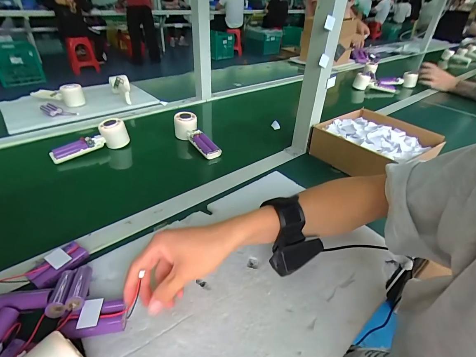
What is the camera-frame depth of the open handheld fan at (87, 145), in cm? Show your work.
Opposite edges: (48, 154), (128, 133)
Physical size across the line of sight ≈ 18.6 cm
Size in pixels = sqrt((128 - 48)^2 + (154 - 133)^2) = 83 px
Focal length ≈ 270 px
Depth = focal length * physical size / size in pixels = 270 * 18.6 / 83 = 60.5 cm
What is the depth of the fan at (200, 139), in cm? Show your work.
Opposite edges: (177, 112), (211, 159)
Physical size across the line of sight ≈ 14.6 cm
Size in pixels = sqrt((211 - 177)^2 + (159 - 112)^2) = 58 px
Depth = focal length * physical size / size in pixels = 270 * 14.6 / 58 = 68.0 cm
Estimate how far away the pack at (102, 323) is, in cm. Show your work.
Opposite edges: (60, 328), (126, 317)
Physical size across the line of sight ≈ 7.2 cm
Size in pixels = sqrt((126 - 60)^2 + (328 - 317)^2) = 67 px
Depth = focal length * physical size / size in pixels = 270 * 7.2 / 67 = 29.0 cm
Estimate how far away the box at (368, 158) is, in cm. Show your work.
Opposite edges: (321, 122), (429, 159)
Physical size across the line of sight ≈ 26.6 cm
Size in pixels = sqrt((429 - 321)^2 + (159 - 122)^2) = 114 px
Depth = focal length * physical size / size in pixels = 270 * 26.6 / 114 = 63.0 cm
